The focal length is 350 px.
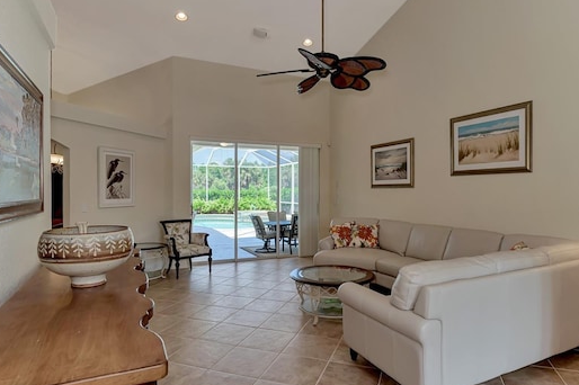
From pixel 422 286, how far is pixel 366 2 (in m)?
4.69

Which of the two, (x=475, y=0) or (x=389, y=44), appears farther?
(x=389, y=44)

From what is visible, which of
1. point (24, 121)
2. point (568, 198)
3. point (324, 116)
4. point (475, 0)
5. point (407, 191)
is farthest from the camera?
point (324, 116)

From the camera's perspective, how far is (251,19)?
5439mm

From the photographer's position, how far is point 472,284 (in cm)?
217

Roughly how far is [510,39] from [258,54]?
4.01 metres

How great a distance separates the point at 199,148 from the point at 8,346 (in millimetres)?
5801

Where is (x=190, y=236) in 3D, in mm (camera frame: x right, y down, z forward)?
(-1720, 782, 6329)

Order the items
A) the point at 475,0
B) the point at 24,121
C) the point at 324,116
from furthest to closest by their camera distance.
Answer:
the point at 324,116 → the point at 475,0 → the point at 24,121

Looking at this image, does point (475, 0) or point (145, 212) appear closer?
point (475, 0)

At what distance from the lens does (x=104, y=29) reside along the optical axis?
5.46 meters

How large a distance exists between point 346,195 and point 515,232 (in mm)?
3445

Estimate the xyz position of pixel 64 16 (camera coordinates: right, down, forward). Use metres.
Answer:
(-3.11, -2.45, 5.09)

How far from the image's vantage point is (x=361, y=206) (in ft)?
21.5

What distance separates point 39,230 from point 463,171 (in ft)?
14.5

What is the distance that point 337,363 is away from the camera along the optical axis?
2.87 m

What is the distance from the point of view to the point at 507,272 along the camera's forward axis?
7.75 ft

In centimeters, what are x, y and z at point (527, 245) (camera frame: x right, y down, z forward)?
(234, 53, 336)

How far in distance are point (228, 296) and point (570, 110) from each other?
441cm

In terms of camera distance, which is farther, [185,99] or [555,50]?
[185,99]

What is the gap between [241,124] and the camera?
22.5 feet

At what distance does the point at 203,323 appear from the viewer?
3.80 m

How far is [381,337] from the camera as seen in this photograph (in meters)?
2.40
